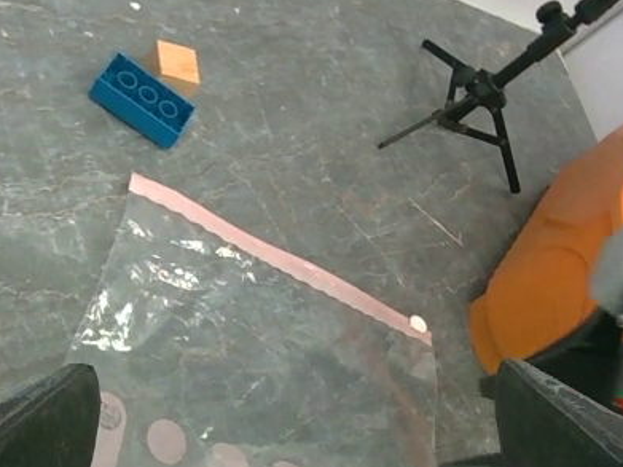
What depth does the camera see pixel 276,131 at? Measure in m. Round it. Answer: Roughly 0.56 metres.
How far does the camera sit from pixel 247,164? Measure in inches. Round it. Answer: Roughly 21 inches.
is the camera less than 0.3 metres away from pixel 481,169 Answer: No.
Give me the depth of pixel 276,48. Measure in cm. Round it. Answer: Roughly 60 centimetres.
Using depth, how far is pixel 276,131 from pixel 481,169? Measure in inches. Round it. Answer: Roughly 10 inches.
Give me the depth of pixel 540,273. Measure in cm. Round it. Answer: Roughly 53 centimetres.
